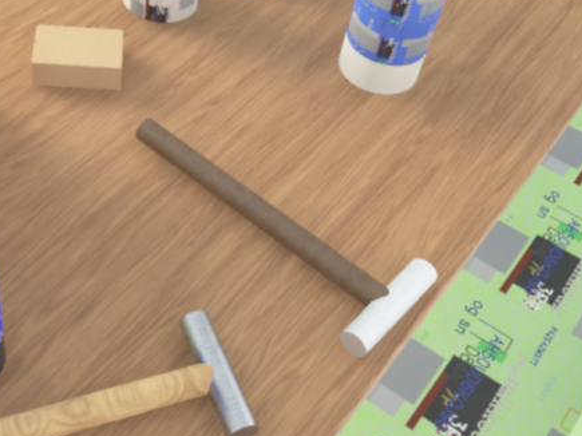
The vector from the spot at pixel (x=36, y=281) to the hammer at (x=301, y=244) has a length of 238 mm.
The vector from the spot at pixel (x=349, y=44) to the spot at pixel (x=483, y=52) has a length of 182 mm.
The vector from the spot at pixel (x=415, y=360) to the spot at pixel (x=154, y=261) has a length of 933 mm.
